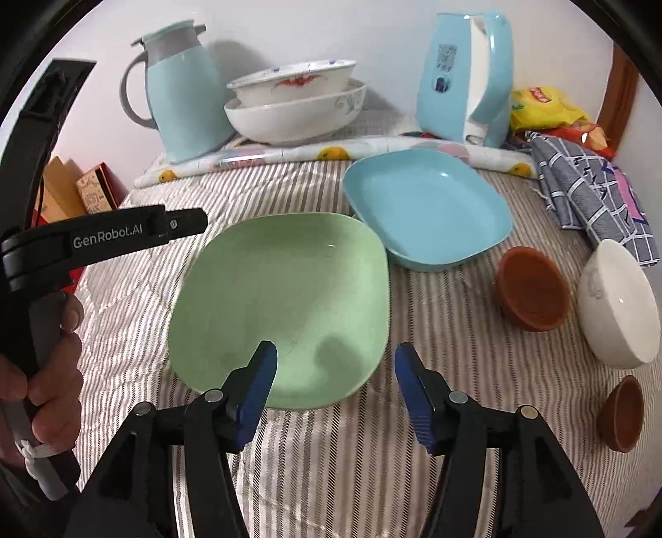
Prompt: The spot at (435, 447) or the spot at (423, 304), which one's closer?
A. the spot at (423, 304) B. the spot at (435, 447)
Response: B

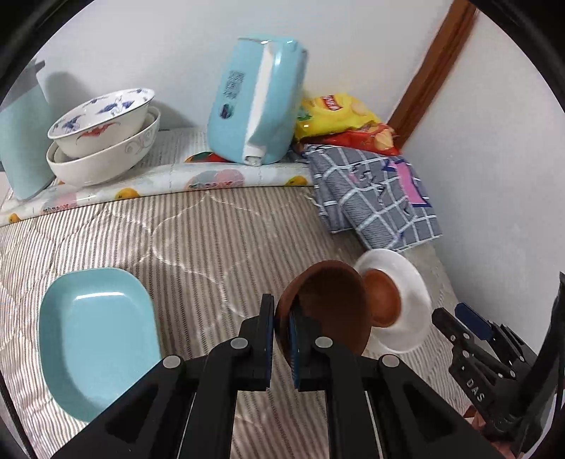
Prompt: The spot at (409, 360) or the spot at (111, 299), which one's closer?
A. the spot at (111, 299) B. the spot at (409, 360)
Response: A

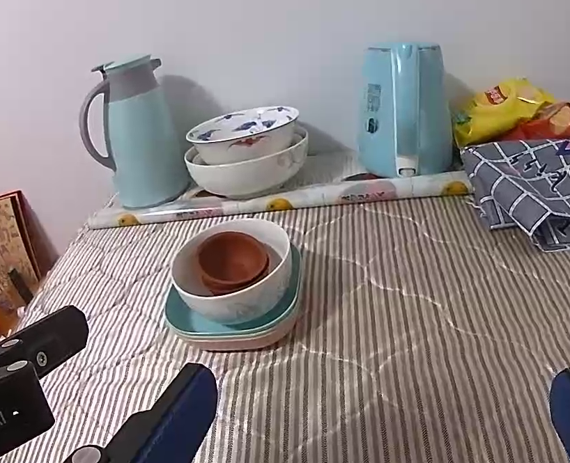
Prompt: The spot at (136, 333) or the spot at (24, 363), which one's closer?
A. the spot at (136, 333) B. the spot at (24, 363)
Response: B

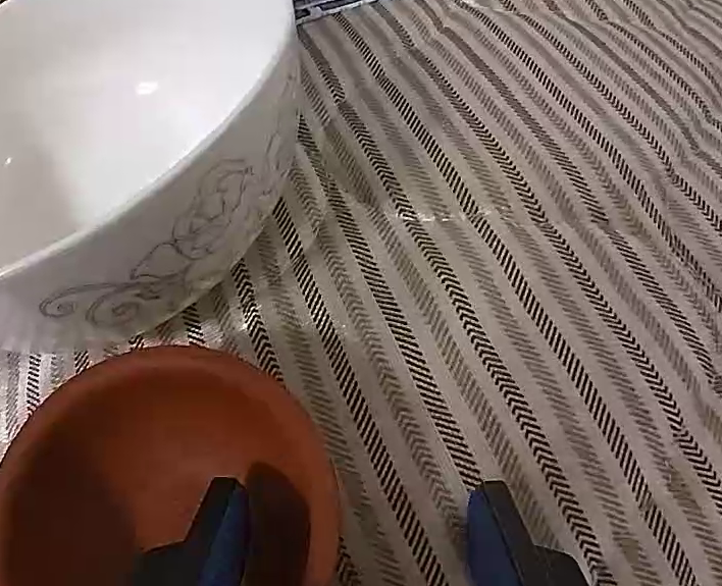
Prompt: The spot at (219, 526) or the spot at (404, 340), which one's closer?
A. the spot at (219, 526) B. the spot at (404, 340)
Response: A

